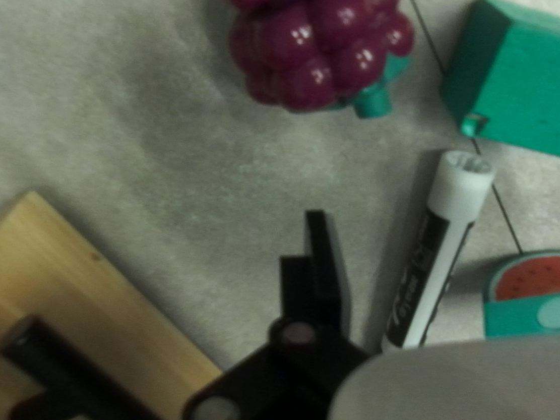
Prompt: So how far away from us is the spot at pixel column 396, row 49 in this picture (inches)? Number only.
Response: 5.4

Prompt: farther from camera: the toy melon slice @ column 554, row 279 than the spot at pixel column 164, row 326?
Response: no

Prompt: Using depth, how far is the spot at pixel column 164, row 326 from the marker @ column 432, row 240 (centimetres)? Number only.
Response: 11.5

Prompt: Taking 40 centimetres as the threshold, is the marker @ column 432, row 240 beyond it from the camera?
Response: no

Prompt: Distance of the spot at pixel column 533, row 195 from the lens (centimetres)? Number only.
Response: 19.8

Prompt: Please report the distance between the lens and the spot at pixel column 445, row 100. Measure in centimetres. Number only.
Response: 17.1

